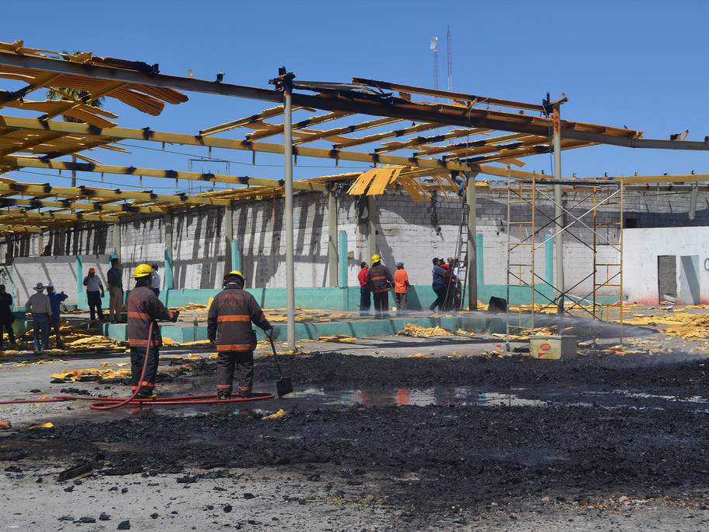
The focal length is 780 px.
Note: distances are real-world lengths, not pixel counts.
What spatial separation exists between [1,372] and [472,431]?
918 cm

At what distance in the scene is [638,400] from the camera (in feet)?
31.3

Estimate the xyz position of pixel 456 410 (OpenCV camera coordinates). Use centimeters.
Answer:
(114, 161, 879)

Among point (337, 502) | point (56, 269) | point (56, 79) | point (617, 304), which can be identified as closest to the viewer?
point (337, 502)

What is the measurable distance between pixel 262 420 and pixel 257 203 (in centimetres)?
2261

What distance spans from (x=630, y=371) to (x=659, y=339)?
220 inches

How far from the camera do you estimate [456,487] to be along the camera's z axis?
18.4ft

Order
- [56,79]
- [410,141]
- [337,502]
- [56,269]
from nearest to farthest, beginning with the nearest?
[337,502]
[56,79]
[410,141]
[56,269]

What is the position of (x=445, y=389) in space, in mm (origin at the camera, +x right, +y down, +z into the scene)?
(1261, 1715, 10866)

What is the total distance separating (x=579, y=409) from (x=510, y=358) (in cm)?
567

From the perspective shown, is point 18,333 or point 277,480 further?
point 18,333

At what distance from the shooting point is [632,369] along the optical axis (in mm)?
12763

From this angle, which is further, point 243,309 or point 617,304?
point 617,304

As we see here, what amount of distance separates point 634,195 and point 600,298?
6.30 metres

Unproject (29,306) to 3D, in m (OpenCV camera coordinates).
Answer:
(-6.91, 0.86, 16.56)

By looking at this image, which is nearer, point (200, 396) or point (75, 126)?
point (200, 396)

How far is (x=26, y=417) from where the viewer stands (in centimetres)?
875

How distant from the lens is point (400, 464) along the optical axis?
20.6 ft

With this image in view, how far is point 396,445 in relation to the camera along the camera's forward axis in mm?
6972

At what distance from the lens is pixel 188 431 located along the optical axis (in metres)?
7.81

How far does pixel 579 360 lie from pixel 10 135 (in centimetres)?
1264

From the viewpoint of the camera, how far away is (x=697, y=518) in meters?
4.95

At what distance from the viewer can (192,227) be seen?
111ft
